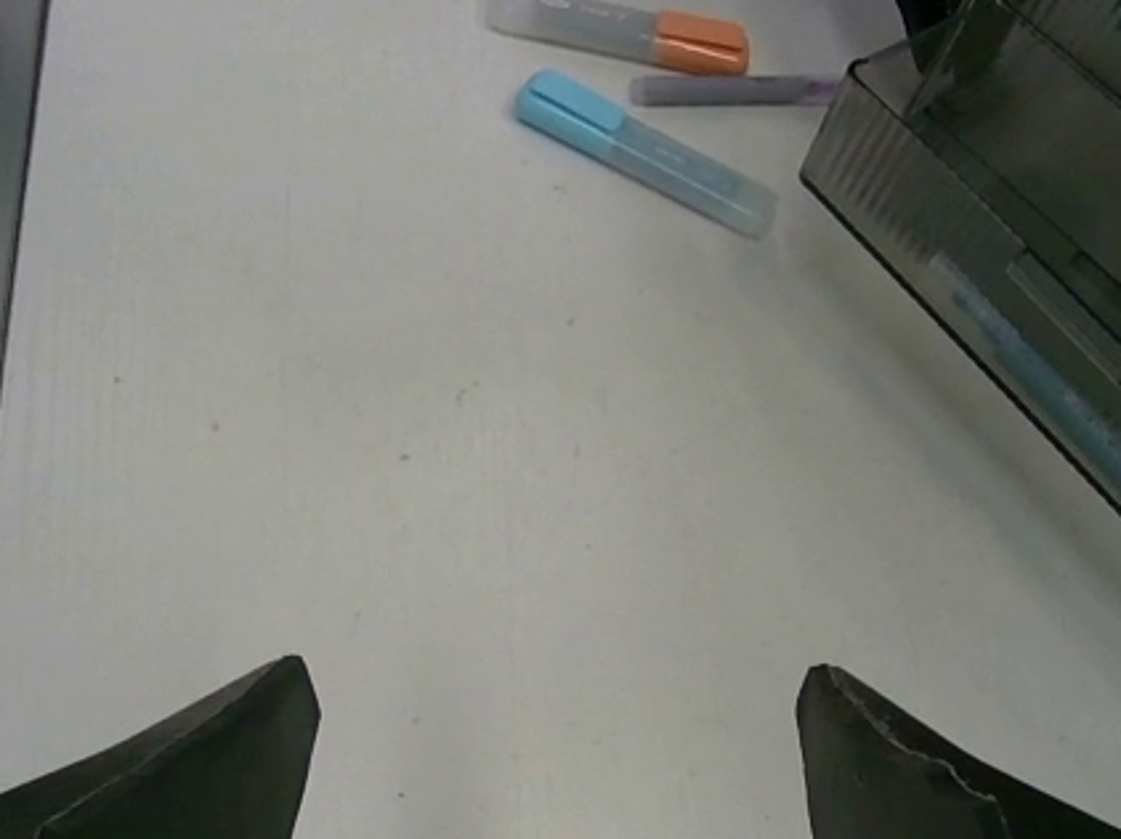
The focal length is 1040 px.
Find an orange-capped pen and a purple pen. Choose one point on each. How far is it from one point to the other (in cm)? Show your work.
Orange-capped pen: at (670, 41), depth ≈ 46.3 cm
Purple pen: at (790, 88), depth ≈ 47.7 cm
Offset in the image plane ≈ 5.8 cm
Depth offset = 47.7 - 46.3 = 1.4 cm
Distance = sqrt(offset in the image plane^2 + depth offset^2) = sqrt(5.8^2 + 1.4^2) = 6.0 cm
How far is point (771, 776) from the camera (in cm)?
35.1
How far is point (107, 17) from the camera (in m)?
0.42
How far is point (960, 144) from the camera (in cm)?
40.9
